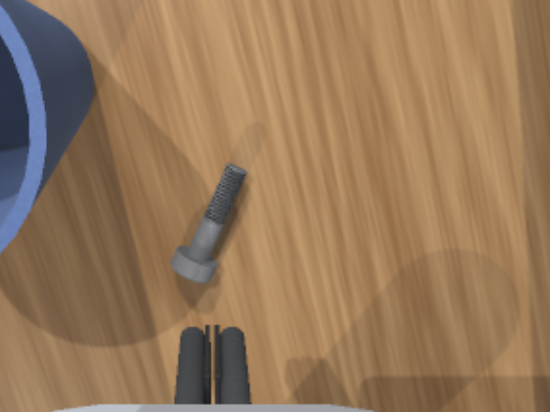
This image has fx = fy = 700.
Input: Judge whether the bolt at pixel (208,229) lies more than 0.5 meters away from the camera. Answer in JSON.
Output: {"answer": false}
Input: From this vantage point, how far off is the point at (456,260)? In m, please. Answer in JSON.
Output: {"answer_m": 0.255}
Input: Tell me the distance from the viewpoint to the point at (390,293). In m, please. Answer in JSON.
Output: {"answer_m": 0.257}
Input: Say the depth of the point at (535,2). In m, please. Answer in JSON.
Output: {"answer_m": 0.236}
